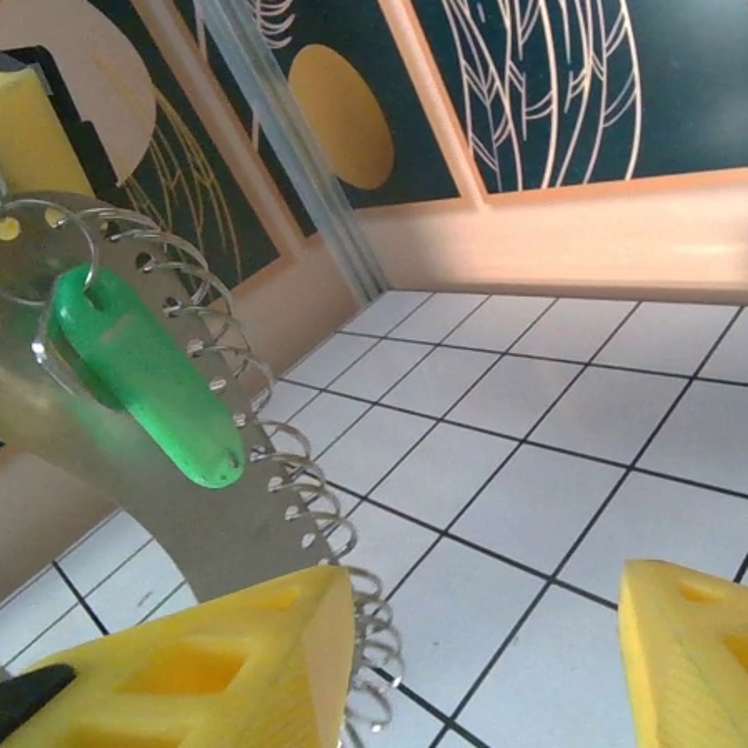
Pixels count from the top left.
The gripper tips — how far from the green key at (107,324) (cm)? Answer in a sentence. That's about 11.6 centimetres.
